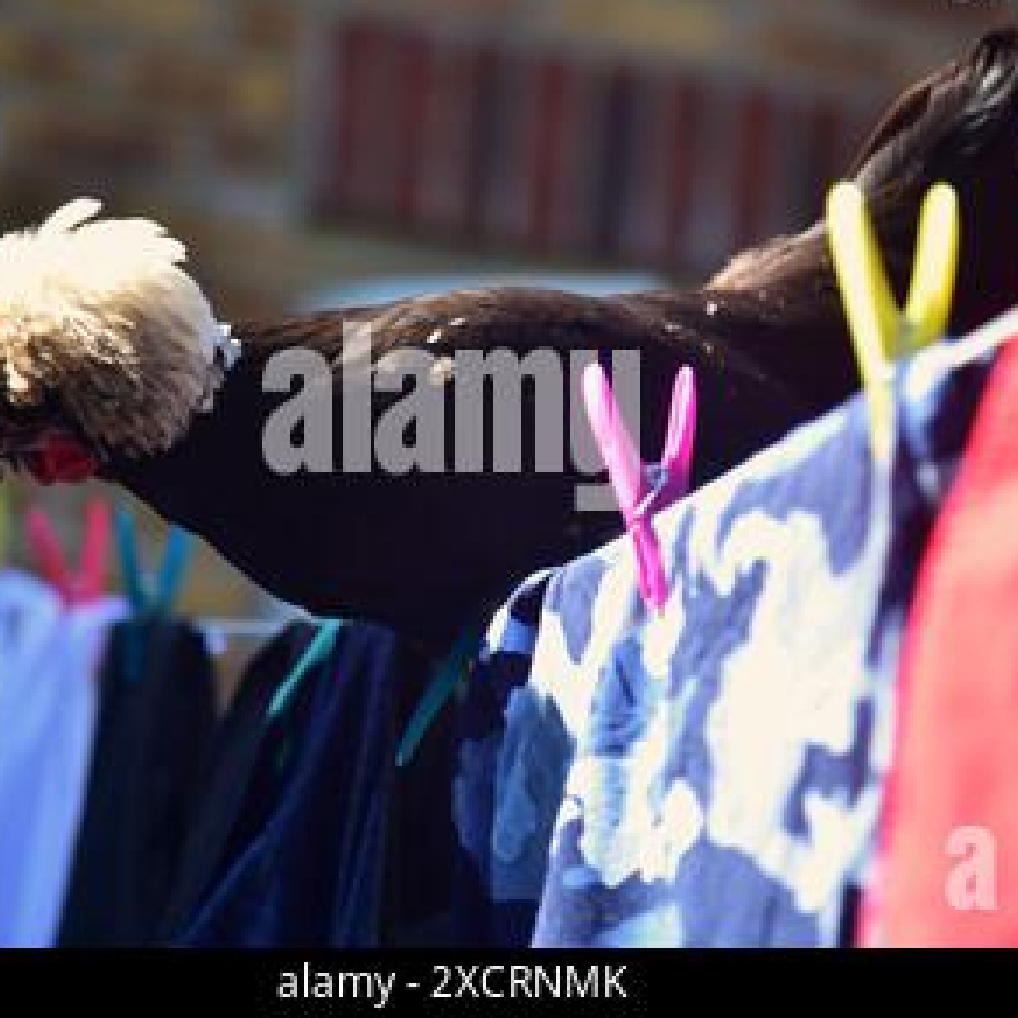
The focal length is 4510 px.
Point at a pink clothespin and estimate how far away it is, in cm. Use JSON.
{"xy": [641, 477], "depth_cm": 141.1}
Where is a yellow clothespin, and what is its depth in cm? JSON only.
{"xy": [879, 302], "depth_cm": 124.7}
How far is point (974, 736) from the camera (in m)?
1.141
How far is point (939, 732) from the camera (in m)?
1.147
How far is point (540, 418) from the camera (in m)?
1.485
